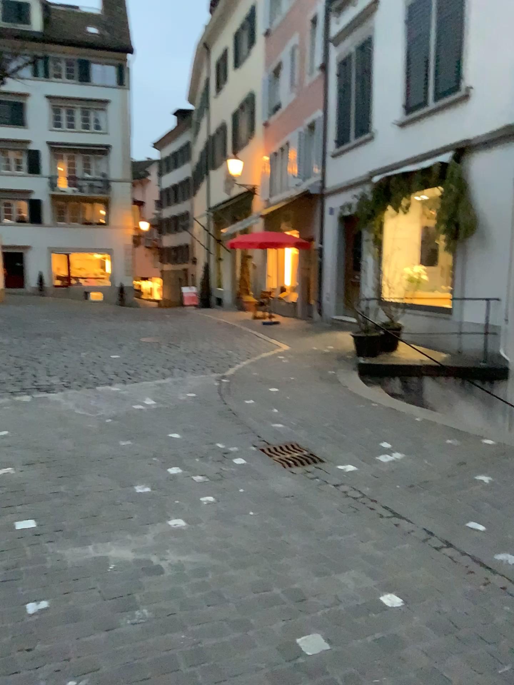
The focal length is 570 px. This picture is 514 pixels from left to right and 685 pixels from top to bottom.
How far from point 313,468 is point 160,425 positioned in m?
1.55

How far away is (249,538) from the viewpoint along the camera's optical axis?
9.70 feet

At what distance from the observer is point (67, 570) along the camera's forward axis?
8.44 ft

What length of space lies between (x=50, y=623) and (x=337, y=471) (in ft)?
7.45

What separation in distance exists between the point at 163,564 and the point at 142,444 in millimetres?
1905

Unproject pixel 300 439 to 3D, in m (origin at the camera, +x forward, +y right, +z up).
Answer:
(4.70, 0.36, -0.86)

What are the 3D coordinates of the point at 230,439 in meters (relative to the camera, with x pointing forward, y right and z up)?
(4.69, -0.21, -0.86)

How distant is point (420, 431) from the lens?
4766mm

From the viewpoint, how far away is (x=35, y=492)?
3.46 m

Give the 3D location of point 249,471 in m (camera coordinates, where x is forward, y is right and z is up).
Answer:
(3.99, -0.05, -0.96)

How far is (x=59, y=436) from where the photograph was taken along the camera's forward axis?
453cm

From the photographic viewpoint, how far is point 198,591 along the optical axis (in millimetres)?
2432

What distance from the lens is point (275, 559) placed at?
8.98 feet

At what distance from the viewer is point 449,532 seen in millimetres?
3059

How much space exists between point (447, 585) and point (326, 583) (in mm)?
541

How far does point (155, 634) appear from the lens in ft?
7.02

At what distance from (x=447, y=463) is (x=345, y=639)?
2193 millimetres
